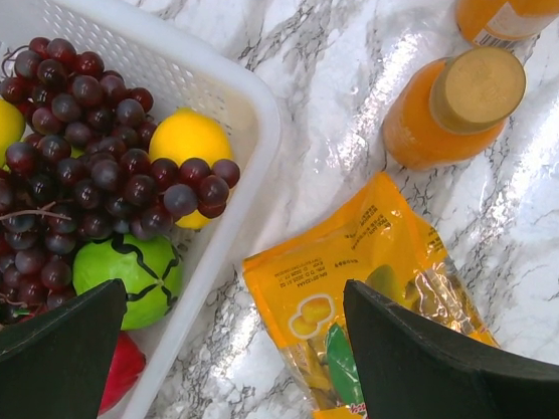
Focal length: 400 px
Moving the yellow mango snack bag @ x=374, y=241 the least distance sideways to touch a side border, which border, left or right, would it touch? Right
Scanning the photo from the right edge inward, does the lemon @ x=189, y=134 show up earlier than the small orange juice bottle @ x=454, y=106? No
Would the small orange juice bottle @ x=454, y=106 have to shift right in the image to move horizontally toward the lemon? No
